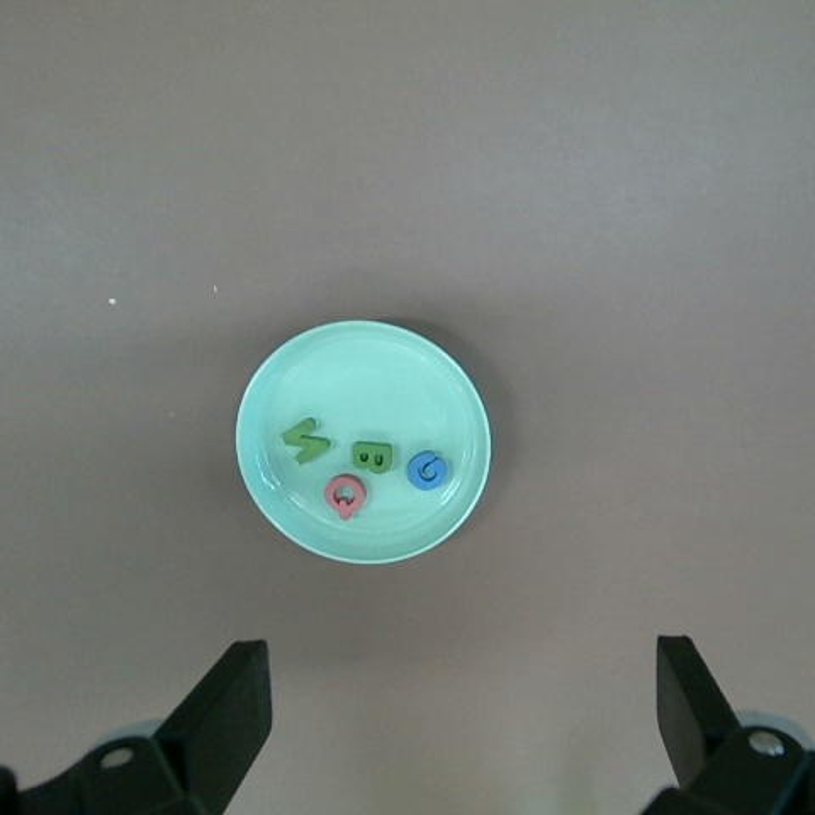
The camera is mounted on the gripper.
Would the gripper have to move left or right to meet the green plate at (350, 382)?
Left
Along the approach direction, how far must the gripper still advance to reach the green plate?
36.7 centimetres
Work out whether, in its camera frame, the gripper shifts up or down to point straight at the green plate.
Up
